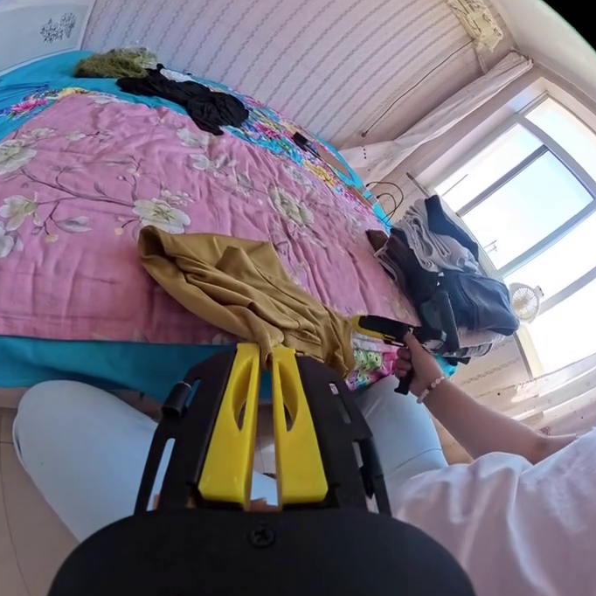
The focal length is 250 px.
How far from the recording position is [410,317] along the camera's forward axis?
2.802 feet

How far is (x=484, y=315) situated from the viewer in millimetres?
729

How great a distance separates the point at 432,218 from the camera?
2.807 ft

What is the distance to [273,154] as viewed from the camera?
3.203 feet

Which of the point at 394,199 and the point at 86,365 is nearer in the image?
the point at 86,365

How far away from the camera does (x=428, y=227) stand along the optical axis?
855mm

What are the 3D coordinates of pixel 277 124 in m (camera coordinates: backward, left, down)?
(-1.376, 0.098, -1.107)

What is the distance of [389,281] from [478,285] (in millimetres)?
360

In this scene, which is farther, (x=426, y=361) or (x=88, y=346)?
(x=426, y=361)

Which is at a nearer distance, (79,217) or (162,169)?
(79,217)

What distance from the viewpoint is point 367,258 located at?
88.2cm

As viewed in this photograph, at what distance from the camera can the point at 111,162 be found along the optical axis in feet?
1.200

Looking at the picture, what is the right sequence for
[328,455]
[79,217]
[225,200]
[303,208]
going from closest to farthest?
[328,455]
[79,217]
[225,200]
[303,208]

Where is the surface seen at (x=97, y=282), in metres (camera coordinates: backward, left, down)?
(-0.250, 0.252, -0.031)

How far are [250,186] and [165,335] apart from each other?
513 mm

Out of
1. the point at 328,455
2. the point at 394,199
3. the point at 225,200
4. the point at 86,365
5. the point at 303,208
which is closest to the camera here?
the point at 328,455

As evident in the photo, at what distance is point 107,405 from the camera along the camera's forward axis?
0.214 metres

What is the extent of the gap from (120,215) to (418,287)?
0.946m

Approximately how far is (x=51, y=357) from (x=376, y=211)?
5.305 feet

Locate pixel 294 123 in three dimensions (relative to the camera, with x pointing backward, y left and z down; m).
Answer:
(-1.771, -0.011, -1.427)

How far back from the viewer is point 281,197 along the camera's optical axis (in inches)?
28.76

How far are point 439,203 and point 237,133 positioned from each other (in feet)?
2.685

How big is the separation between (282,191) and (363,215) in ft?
1.966
